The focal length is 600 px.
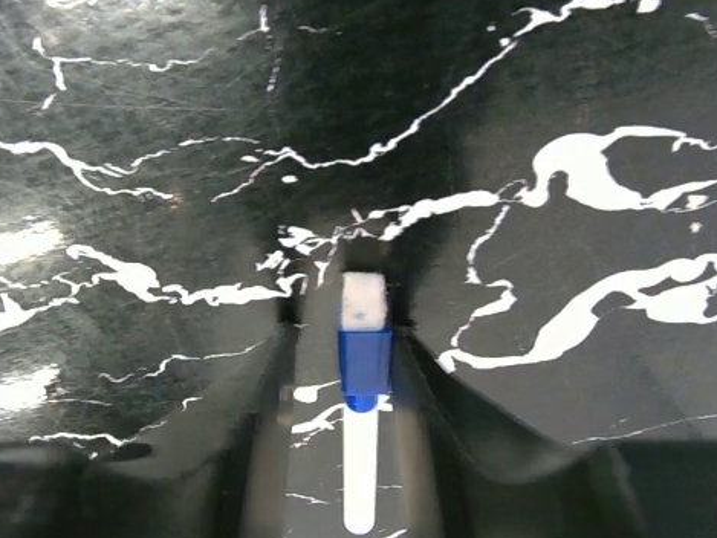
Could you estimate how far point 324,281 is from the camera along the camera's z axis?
0.459 ft

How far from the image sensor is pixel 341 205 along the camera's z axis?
0.126 m

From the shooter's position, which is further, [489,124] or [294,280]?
[294,280]

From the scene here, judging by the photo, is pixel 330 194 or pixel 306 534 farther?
pixel 306 534

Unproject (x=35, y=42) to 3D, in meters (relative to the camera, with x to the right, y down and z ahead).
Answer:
(-0.057, -0.040, 0.103)

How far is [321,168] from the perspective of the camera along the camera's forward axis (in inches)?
4.74

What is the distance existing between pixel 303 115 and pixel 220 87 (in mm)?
16

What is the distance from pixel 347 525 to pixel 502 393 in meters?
0.078

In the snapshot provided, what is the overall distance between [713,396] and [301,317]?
117mm

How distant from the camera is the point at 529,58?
10.6cm

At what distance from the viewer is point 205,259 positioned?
0.135m

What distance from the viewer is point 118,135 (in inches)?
4.52

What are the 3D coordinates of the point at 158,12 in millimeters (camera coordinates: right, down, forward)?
(-34, -44, 100)

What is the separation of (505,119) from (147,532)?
0.093m

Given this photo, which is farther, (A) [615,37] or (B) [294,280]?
(B) [294,280]

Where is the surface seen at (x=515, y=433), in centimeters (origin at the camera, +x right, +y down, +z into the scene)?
(2.1, 2.2, 8.2)

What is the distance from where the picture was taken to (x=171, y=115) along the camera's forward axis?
112 mm

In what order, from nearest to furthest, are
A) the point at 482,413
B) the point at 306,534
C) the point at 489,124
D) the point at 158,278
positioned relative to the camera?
the point at 482,413 → the point at 489,124 → the point at 158,278 → the point at 306,534

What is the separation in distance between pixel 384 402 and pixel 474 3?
10.8 cm

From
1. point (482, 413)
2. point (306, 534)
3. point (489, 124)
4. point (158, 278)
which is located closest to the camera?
point (482, 413)

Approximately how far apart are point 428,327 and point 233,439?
7.8 cm

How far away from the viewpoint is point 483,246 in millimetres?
133

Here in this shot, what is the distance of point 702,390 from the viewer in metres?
0.166
